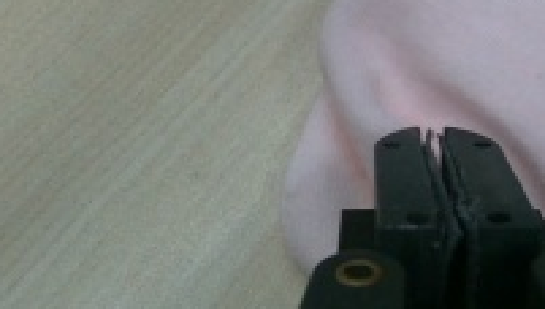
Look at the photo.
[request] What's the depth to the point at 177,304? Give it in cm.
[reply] 12.0 centimeters.
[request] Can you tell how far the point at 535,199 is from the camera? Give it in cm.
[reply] 9.5 centimeters.
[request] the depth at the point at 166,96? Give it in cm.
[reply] 13.2 centimeters.
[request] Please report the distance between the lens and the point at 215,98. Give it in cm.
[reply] 13.1 centimeters.
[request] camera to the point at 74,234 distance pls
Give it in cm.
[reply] 12.7 centimeters.
